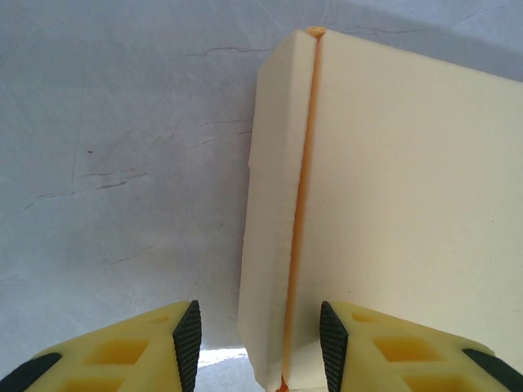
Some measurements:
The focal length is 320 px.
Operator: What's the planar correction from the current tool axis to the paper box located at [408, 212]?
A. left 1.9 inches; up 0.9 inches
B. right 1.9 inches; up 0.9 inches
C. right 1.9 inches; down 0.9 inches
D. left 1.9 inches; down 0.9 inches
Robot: B
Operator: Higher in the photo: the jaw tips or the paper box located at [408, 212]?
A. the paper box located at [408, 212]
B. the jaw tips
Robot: A
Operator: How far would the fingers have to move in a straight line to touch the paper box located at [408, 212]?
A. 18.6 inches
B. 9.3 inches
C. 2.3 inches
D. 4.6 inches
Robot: C
